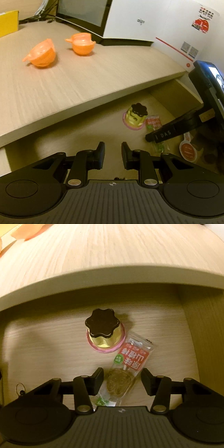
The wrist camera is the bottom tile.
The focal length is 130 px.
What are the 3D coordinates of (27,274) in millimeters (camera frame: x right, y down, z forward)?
(-80, -57, 90)

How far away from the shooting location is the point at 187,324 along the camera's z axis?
189mm

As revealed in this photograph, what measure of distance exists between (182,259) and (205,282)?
32mm

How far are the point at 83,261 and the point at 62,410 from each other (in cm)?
9.9

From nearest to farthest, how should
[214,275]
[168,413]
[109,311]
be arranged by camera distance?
1. [168,413]
2. [214,275]
3. [109,311]

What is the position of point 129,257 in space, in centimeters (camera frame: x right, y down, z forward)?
(1.2, -6.1, 8.5)

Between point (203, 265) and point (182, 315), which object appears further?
point (182, 315)

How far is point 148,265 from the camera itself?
8.1 cm

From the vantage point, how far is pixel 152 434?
0.04m

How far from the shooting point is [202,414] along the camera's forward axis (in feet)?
0.13

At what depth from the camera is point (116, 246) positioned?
0.09m

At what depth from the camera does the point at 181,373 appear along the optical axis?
0.537ft

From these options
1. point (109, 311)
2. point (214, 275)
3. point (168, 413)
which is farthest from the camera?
point (109, 311)

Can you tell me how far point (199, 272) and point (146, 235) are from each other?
67 millimetres

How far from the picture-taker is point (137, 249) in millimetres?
89

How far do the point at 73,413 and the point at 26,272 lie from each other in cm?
12.4

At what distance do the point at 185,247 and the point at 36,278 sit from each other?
0.470 feet

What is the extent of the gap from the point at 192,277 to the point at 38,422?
0.474 feet

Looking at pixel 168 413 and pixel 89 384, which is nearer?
pixel 168 413

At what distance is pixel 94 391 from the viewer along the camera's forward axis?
0.312ft

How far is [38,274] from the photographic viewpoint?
0.09 meters

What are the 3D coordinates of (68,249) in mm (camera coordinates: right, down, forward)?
(-44, -83, 97)

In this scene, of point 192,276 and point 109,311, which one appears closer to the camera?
point 192,276
